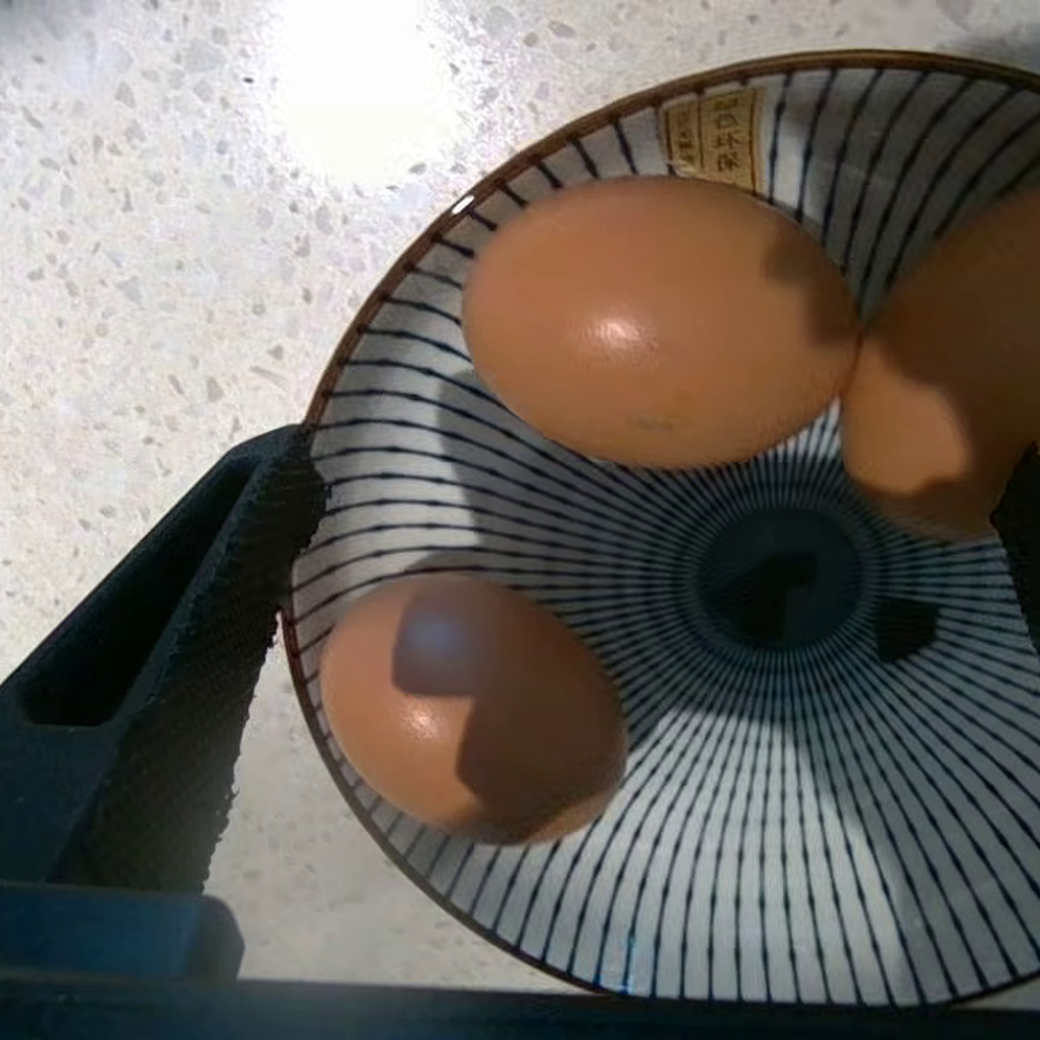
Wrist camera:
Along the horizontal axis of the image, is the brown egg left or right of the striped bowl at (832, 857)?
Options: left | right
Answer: left
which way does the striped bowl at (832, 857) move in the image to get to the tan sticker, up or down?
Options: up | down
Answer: up
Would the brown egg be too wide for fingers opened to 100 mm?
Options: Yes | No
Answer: No
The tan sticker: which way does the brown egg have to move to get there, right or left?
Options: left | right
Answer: right
